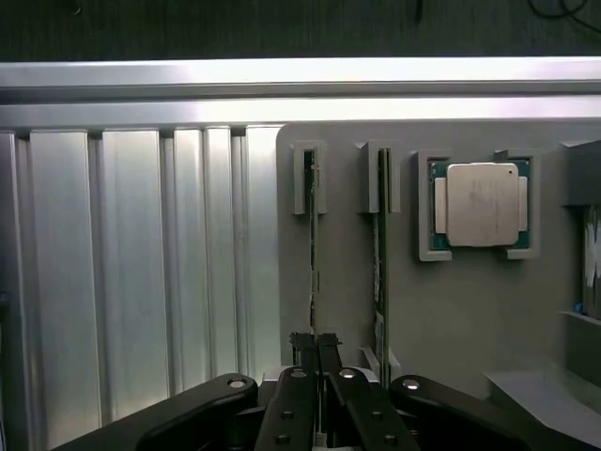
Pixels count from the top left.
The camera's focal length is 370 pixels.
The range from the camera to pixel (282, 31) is 104.0 centimetres.
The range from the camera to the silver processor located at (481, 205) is 18.9 centimetres.
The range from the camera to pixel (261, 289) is 20.7 centimetres.
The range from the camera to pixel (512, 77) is 20.8 centimetres.
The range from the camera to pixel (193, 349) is 21.0 centimetres.
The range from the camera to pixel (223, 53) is 103.3 centimetres.
